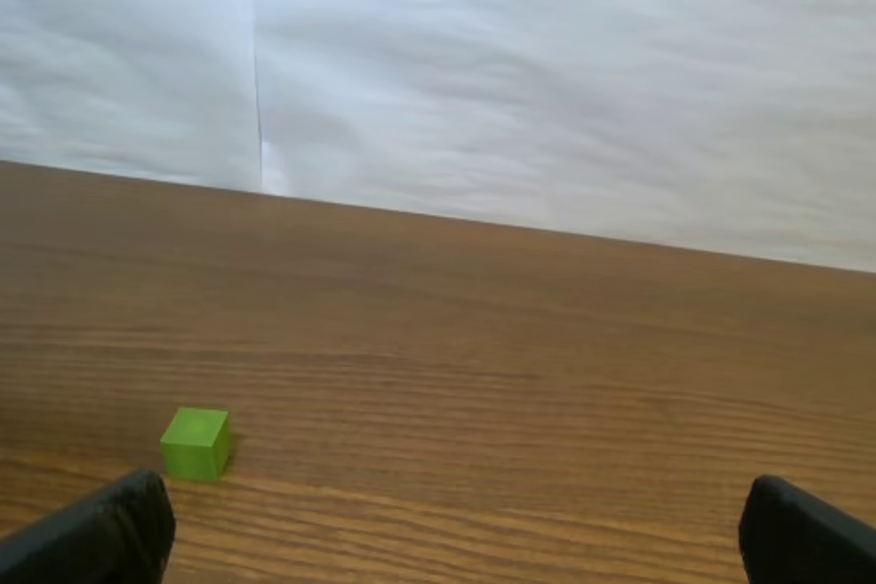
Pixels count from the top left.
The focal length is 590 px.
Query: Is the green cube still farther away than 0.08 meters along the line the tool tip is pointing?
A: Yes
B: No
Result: A
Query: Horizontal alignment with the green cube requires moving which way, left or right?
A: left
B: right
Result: A
